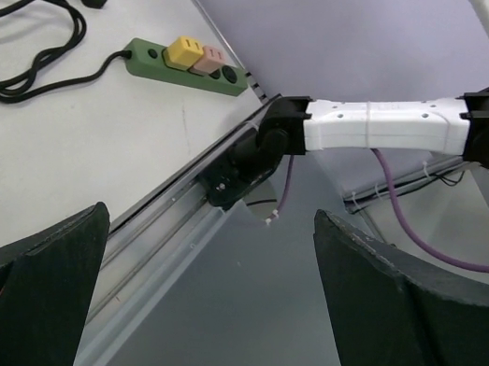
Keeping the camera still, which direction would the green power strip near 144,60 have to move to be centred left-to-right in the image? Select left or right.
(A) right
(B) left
(A) right
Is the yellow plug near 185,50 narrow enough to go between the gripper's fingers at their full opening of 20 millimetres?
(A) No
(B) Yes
(A) No
